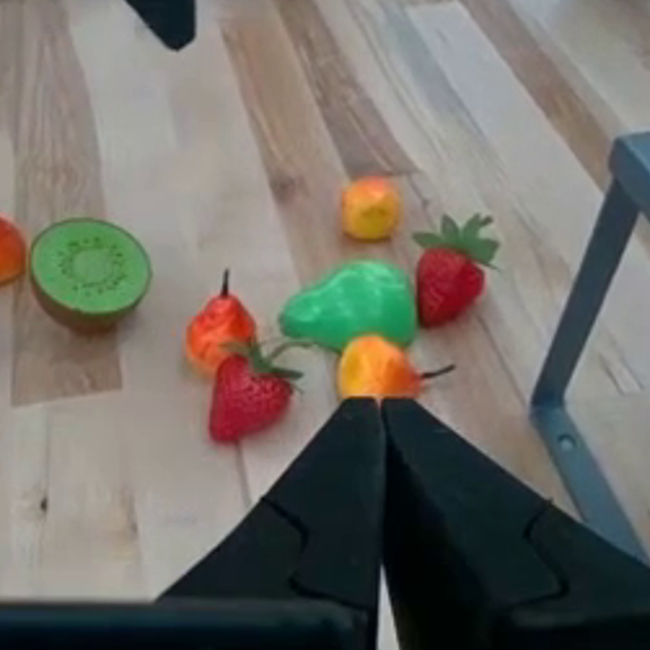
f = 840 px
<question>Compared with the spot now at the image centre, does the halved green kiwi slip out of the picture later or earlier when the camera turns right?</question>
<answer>earlier</answer>
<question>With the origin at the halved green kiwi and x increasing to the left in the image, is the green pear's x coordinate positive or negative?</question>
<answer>negative</answer>
